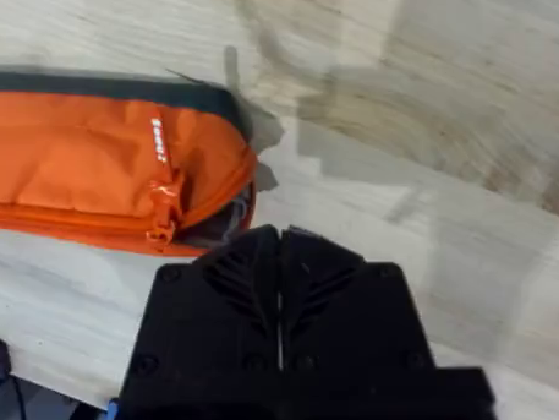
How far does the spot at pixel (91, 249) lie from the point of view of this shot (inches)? 14.7 inches
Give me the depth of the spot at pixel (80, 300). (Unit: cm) 41.9 centimetres
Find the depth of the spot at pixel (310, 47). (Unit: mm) 238 millimetres
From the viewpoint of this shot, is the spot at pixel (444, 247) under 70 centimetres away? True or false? true
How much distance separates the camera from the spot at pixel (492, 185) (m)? 0.262 metres
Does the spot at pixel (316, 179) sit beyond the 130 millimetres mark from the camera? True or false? true
